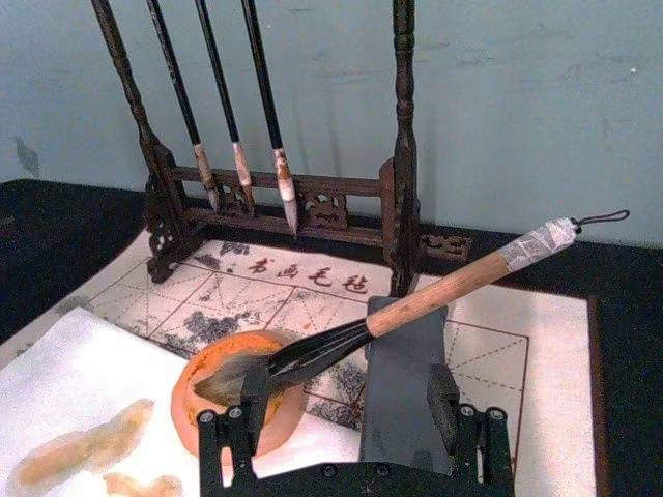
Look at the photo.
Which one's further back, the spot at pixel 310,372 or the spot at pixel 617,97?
The spot at pixel 617,97

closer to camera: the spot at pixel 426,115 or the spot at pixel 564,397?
The spot at pixel 564,397

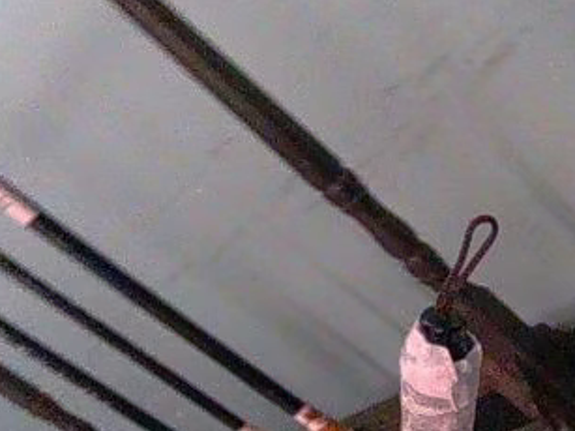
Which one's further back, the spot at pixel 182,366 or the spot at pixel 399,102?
The spot at pixel 182,366

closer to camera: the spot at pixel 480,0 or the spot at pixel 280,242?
The spot at pixel 480,0

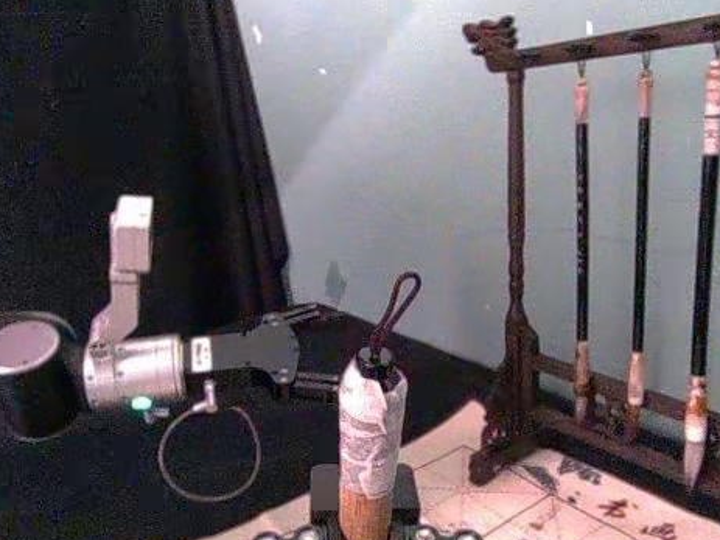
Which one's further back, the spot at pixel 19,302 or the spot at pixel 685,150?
The spot at pixel 19,302

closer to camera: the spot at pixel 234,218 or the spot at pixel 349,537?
The spot at pixel 349,537

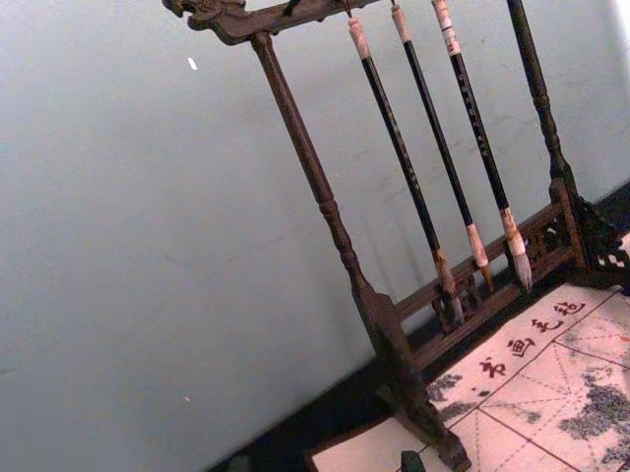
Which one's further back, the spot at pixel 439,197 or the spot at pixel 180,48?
The spot at pixel 439,197

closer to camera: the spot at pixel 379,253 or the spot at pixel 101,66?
The spot at pixel 101,66

